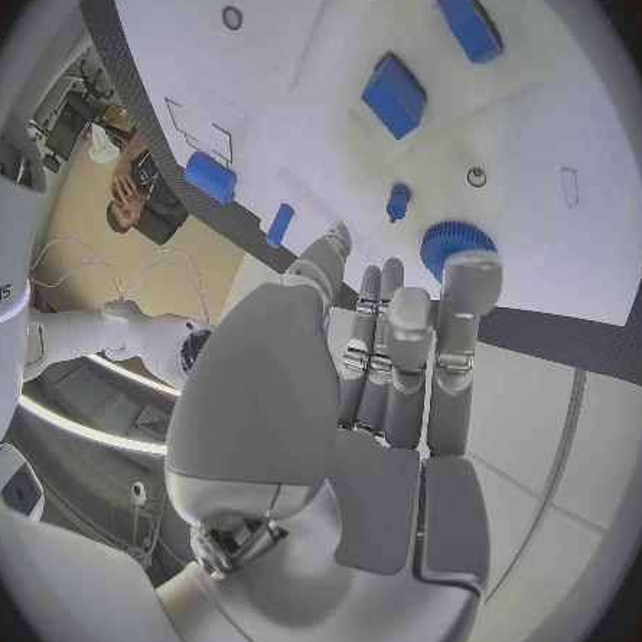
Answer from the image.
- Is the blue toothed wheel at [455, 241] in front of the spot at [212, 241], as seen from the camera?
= Yes.
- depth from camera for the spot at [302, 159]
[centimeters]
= 13.1
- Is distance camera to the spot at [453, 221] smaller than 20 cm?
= Yes.
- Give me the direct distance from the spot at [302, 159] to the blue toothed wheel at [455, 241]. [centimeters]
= 12.1
